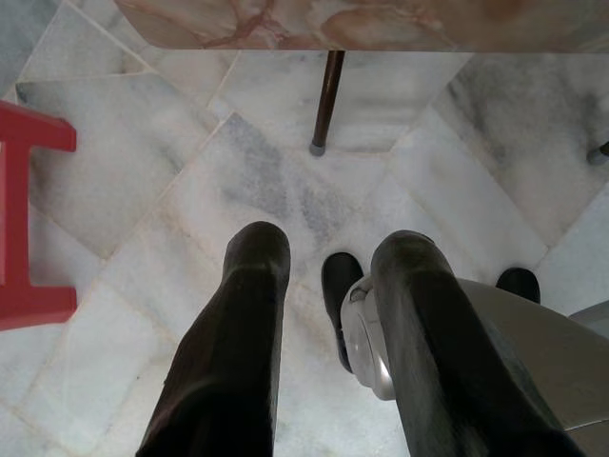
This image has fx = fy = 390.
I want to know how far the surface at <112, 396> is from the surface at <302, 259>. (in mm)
Around 395 mm, point to point.
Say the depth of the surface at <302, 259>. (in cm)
The camera is 64.0 cm from the surface at <302, 259>.
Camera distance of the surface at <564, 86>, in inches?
Looks like 25.5 in.
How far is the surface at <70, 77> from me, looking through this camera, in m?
About 0.657 m from the camera.
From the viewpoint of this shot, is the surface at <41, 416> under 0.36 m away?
No
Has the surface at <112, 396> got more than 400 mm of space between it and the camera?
Yes
